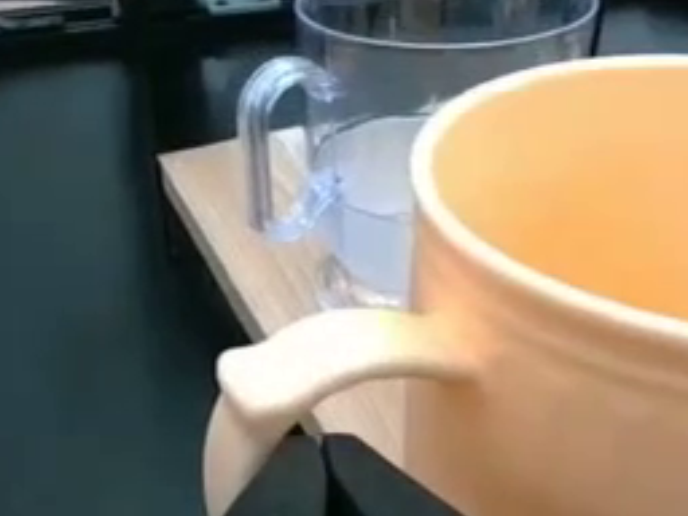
[request] 8 cm: is the spot at pixel 517,463 farther than that from the camera? Answer yes or no.
[reply] yes
[request] How far does the camera sit from the spot at pixel 124,444? Answer in a sentence.
[reply] The spot at pixel 124,444 has a depth from the camera of 26.8 cm.
[request] Do you think the spot at pixel 353,170 or the spot at pixel 458,369 is closer to the camera? Answer in a sentence.
[reply] Looking at the spot at pixel 353,170 and the spot at pixel 458,369, the camera sits closer to the spot at pixel 458,369.
[request] What's the distance from my viewpoint to the spot at pixel 498,6? Answer in a sentence.
[reply] Measured from the camera, the spot at pixel 498,6 is 23.6 cm away.
